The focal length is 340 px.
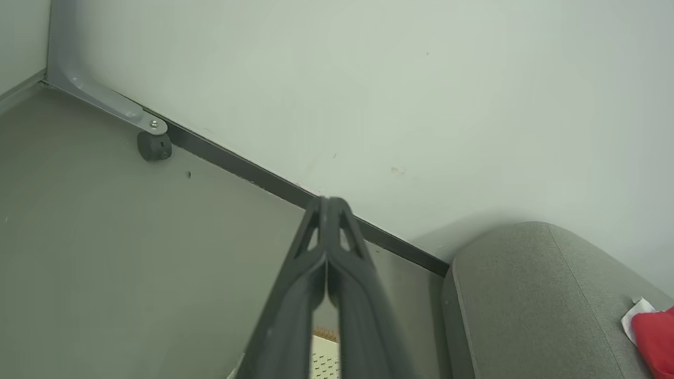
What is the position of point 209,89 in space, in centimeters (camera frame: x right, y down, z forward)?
(-23.5, -18.5, 61.6)

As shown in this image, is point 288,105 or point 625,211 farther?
point 625,211

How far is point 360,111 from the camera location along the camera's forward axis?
2.048ft

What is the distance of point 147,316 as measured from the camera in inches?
18.62

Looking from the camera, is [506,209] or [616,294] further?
[506,209]

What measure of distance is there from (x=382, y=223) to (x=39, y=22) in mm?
734

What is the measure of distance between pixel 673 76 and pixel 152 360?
0.902m

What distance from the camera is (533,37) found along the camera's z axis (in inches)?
20.36

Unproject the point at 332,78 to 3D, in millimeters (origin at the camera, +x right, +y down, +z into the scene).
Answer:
(-8, -192, 587)

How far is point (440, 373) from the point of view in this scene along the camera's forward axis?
2.316 ft

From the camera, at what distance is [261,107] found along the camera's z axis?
63.3 centimetres

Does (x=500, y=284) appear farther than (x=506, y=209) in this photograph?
No

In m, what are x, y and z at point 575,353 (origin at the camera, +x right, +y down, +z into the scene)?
(0.356, 0.244, 0.493)

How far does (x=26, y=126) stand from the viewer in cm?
53.7

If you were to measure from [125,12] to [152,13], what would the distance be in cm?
4.5

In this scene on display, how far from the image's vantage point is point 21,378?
0.354 meters

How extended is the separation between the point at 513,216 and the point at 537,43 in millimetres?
381

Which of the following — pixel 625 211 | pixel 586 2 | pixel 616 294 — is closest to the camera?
pixel 586 2

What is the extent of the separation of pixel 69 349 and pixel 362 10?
617mm

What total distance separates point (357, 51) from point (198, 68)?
0.924 ft

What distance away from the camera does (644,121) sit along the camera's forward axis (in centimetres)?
58.4

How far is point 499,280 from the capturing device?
0.657 meters

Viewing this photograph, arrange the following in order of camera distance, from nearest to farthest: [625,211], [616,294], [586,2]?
[586,2]
[616,294]
[625,211]
